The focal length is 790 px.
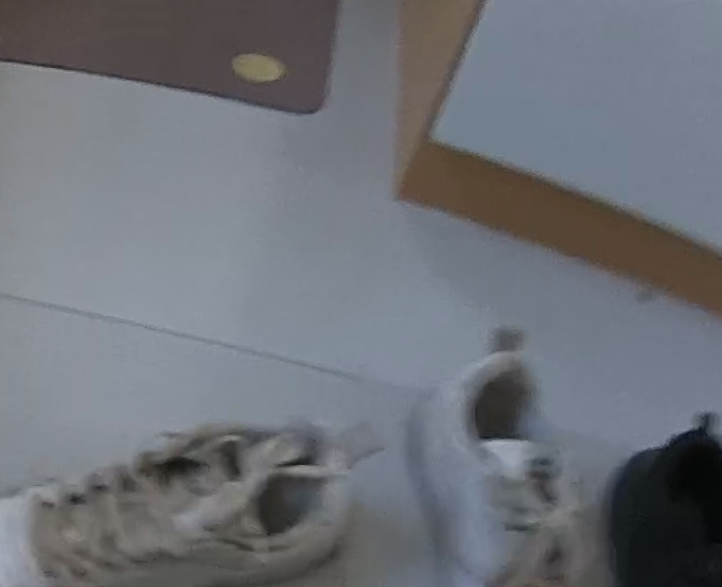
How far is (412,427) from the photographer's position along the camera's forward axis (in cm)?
60.9

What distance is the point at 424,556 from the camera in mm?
543

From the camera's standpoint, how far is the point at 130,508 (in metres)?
0.411

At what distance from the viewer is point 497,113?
2.197 ft

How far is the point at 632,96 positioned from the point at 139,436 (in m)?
0.486

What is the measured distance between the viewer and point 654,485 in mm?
549

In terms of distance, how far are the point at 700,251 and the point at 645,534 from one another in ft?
1.127

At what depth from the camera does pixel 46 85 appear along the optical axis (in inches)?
30.09

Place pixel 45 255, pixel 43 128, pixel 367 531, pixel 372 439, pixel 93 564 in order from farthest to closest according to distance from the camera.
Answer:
pixel 43 128
pixel 45 255
pixel 367 531
pixel 372 439
pixel 93 564

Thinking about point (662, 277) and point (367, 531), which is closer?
point (367, 531)

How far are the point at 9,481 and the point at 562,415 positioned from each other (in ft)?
1.487

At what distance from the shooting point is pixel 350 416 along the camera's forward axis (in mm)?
602

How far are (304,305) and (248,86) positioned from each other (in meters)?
0.302

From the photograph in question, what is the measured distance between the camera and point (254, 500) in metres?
0.424

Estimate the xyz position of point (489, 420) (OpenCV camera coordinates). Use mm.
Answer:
(93, 88, 558)

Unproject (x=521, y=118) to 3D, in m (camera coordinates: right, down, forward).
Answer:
(0.142, -0.155, 0.671)

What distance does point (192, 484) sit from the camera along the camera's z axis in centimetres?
42.7

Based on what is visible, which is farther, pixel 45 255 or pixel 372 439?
pixel 45 255

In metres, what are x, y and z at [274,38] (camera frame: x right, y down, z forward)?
(-0.092, -0.307, 0.910)

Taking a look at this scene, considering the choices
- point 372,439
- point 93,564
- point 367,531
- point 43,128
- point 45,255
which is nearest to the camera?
point 93,564

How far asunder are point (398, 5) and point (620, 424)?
2.145 ft

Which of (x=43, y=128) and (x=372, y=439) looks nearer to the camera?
(x=372, y=439)

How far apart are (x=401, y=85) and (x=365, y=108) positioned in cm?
6.5
